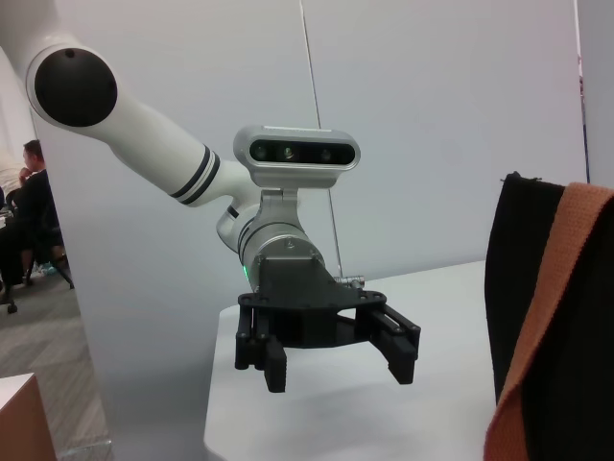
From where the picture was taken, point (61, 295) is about 428.1 centimeters away.
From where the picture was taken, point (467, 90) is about 84.7 centimeters away.
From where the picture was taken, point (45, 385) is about 260.8 centimeters away.
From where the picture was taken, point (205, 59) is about 79.4 centimeters away.
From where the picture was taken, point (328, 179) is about 48.8 centimeters away.
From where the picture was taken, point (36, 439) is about 123.9 centimeters away.
